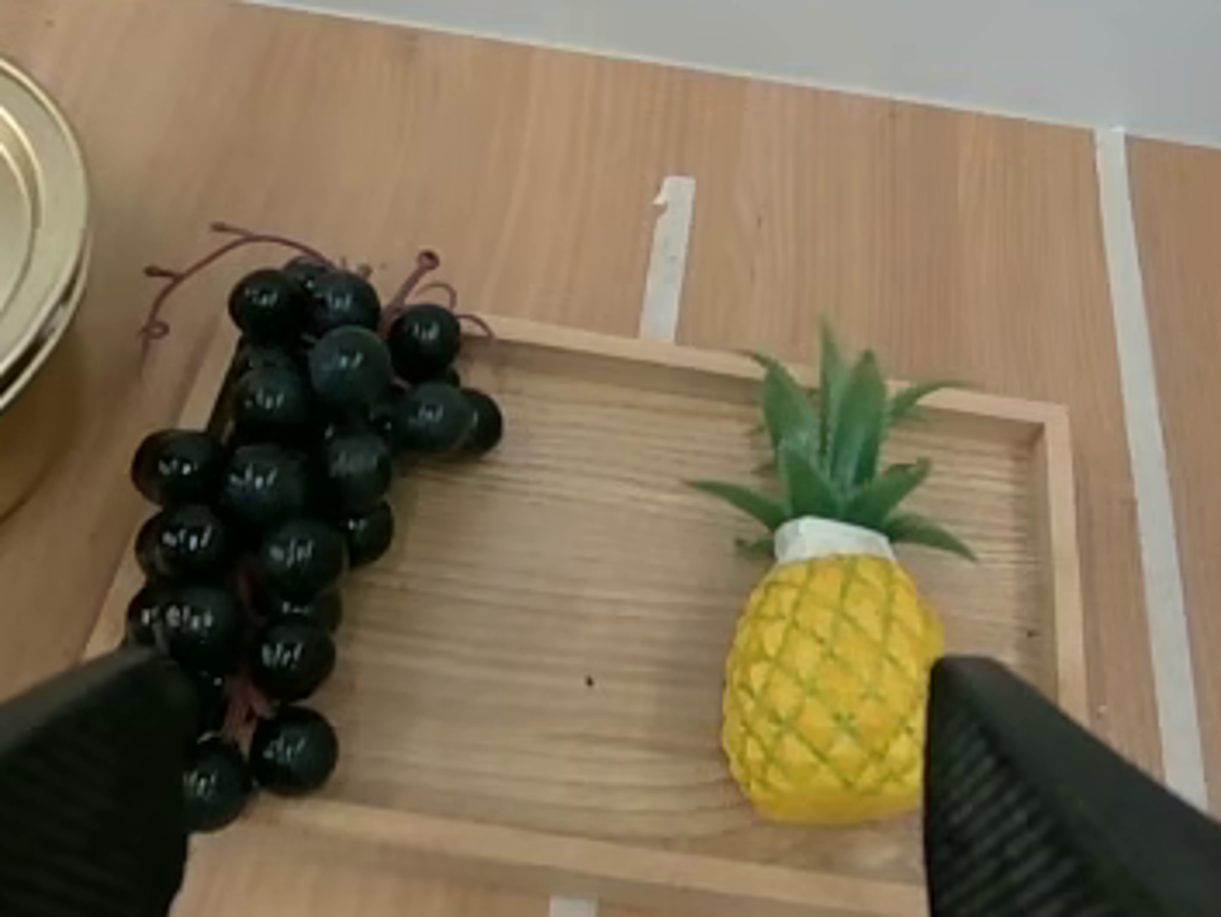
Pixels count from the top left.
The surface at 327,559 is 2 inches above the table.
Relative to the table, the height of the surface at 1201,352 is 0 inches.
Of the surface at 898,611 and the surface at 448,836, the surface at 448,836 is lower.
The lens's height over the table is 14 inches.
